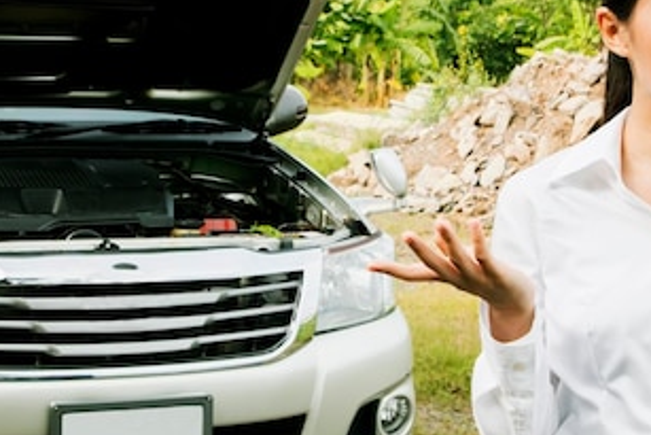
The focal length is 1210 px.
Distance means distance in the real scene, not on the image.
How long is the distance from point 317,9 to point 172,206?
2.96 ft

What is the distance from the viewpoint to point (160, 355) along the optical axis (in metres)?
3.09

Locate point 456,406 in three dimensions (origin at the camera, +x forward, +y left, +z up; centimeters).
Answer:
(572, -62, -88)

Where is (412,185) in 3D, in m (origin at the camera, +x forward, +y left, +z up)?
(14.19, -1.02, 0.37)

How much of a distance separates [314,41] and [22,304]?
1635 centimetres

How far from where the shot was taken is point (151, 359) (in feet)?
10.1

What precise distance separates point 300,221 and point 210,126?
1.98ft

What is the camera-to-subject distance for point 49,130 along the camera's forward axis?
4.41 m

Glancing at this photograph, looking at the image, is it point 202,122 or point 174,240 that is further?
point 202,122

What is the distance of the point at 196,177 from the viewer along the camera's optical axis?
452 cm

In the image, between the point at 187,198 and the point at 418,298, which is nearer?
the point at 187,198

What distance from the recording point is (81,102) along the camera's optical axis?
4.61m

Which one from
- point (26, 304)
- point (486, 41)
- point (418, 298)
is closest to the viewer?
point (26, 304)

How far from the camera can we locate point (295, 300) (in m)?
3.27

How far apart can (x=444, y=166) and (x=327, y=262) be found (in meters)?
10.9

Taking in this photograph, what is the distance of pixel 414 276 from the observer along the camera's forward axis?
157 centimetres

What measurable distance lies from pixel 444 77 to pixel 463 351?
11.0m

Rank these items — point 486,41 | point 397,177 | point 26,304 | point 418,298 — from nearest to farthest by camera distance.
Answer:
point 26,304 → point 397,177 → point 418,298 → point 486,41

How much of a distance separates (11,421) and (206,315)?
0.55m

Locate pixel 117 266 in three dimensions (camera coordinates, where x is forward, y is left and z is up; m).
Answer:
(3.09, 0.53, -0.12)

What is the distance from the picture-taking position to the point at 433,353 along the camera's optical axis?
6453 millimetres

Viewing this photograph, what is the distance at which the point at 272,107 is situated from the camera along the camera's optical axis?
183 inches

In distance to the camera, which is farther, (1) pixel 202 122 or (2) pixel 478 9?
(2) pixel 478 9
